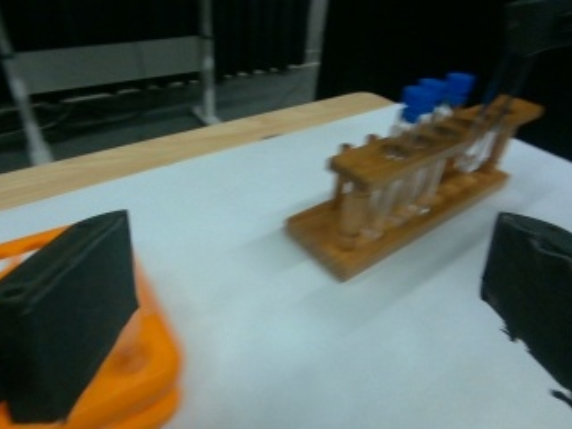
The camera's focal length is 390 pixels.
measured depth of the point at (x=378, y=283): 11.1 inches
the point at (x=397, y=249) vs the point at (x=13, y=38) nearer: the point at (x=397, y=249)
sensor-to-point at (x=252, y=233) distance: 12.4 inches
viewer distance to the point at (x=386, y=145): 10.5 inches
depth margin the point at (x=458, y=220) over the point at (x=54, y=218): 1.9 inches
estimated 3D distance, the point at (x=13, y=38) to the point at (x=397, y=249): 73.4 inches
